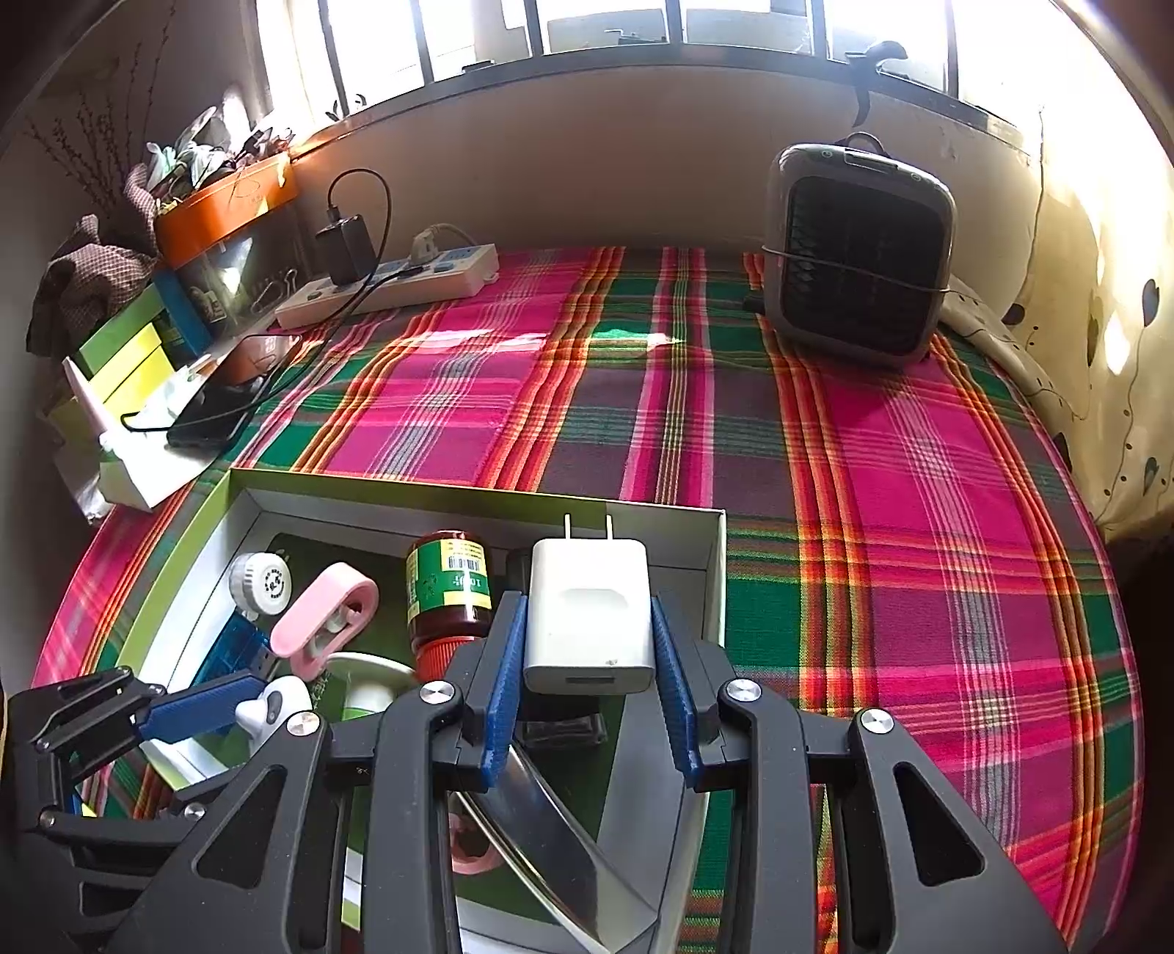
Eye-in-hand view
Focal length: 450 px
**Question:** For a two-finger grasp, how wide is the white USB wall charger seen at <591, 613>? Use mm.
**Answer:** About 31 mm.

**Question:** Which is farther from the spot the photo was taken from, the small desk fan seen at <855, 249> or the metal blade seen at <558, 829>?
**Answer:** The small desk fan.

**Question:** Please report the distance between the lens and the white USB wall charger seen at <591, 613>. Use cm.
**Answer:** About 10.8 cm.

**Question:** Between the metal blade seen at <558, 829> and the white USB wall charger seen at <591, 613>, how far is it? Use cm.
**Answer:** About 5.8 cm.

